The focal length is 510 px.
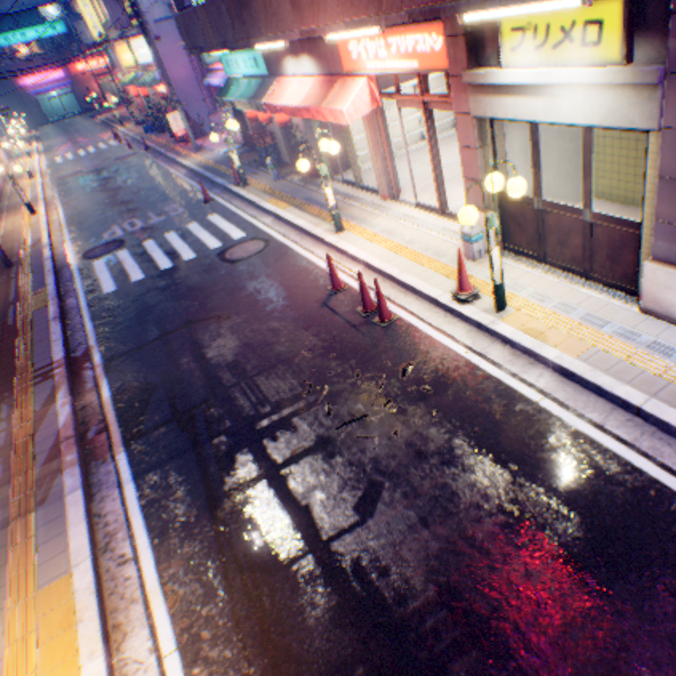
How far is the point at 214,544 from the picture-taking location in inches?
247

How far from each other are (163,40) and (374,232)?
22.7m

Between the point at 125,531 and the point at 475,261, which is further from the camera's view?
the point at 475,261

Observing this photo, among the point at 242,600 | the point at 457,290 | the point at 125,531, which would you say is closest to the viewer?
the point at 242,600

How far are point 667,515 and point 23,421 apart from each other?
989 centimetres

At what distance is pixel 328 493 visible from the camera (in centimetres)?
640

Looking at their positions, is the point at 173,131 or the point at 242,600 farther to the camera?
the point at 173,131

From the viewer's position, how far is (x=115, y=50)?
39.6m

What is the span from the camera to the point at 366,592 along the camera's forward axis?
5.17 metres

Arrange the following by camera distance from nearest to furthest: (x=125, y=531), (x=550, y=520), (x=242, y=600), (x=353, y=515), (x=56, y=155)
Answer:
(x=550, y=520) < (x=242, y=600) < (x=353, y=515) < (x=125, y=531) < (x=56, y=155)

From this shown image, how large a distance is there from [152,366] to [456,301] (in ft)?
19.4

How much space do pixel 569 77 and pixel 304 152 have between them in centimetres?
1178

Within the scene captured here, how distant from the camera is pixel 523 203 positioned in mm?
8730

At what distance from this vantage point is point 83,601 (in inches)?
232

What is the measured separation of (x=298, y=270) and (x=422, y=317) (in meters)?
4.15

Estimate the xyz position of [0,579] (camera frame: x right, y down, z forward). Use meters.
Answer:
(-3.97, 2.89, 6.54)

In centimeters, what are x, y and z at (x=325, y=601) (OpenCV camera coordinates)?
(-11, 270, 523)

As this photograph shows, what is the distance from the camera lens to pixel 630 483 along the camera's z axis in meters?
5.24

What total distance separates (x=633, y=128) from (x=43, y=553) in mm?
9007

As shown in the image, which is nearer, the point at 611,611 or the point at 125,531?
the point at 611,611

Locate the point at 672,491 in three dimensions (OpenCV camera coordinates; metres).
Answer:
(3.54, 1.62, 5.02)

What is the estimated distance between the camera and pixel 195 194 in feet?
68.5

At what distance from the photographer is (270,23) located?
1182 centimetres
